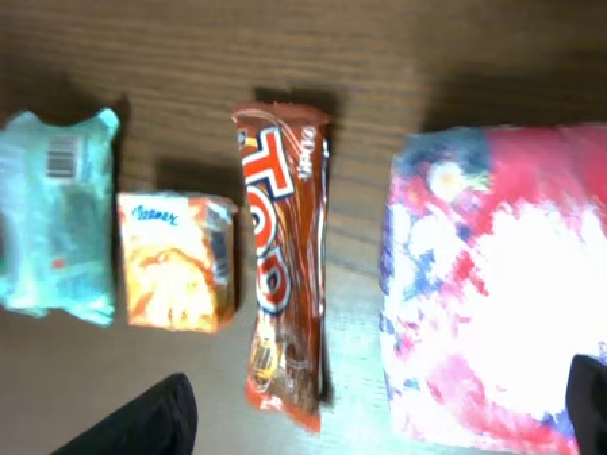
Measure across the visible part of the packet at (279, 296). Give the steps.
Actual size ≈ 16.1 cm
Opposite edges: (279, 104), (279, 409)
Size in the image = 409 - 104 = 305 px
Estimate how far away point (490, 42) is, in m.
0.204
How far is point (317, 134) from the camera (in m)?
0.204
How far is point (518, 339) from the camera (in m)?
0.166
